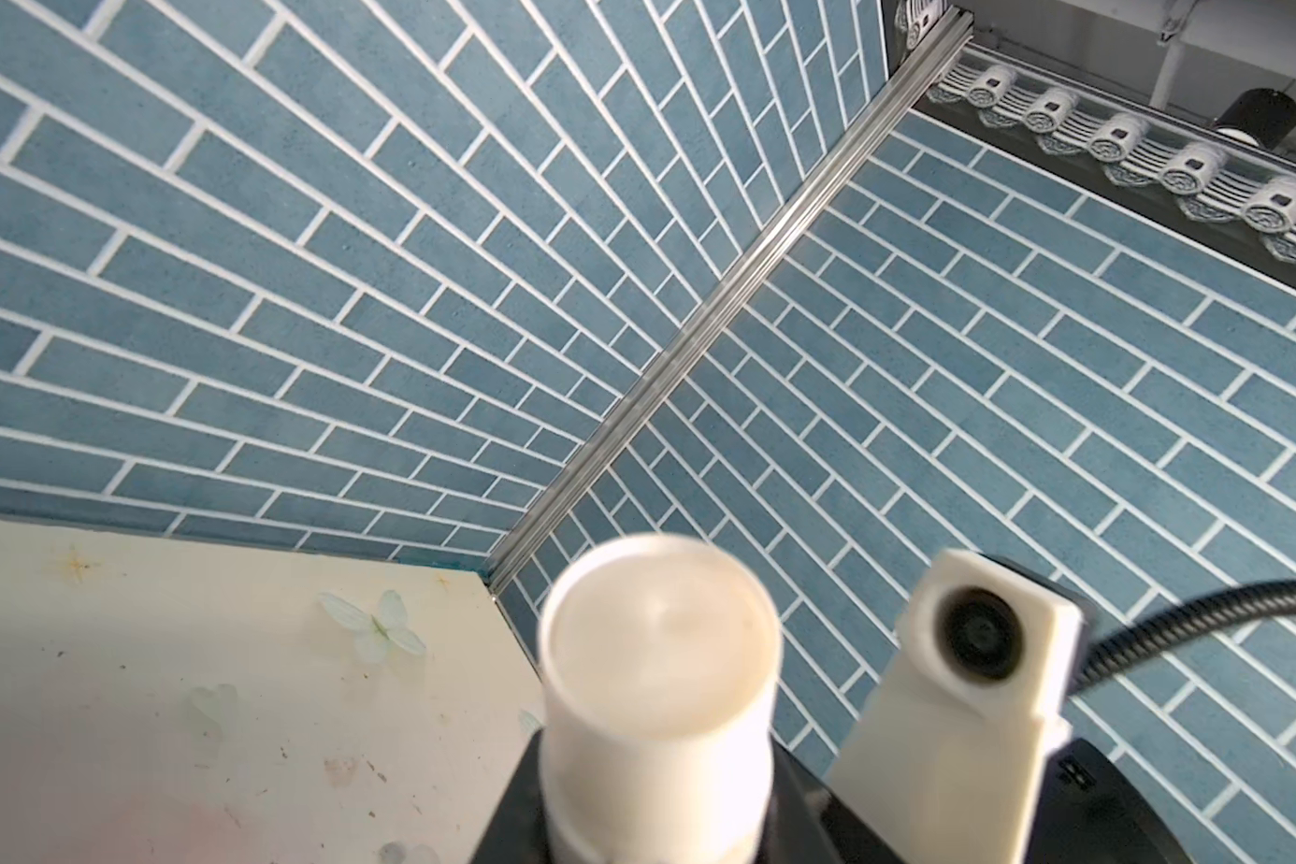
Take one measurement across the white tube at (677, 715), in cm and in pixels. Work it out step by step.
Real size ≈ 2.1 cm
Edge pixels: (546, 715), (770, 715)
Size in the image = 770 − 546 = 224 px
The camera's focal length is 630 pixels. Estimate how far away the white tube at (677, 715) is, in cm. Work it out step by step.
Depth = focal length × real size / size in the image = 630 × 2.1 / 224 = 5.9 cm
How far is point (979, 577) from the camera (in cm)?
16.6
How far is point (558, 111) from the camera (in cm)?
54.9
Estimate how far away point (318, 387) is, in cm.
56.1
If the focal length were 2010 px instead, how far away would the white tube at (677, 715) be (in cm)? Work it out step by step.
Depth = focal length × real size / size in the image = 2010 × 2.1 / 224 = 18.8 cm
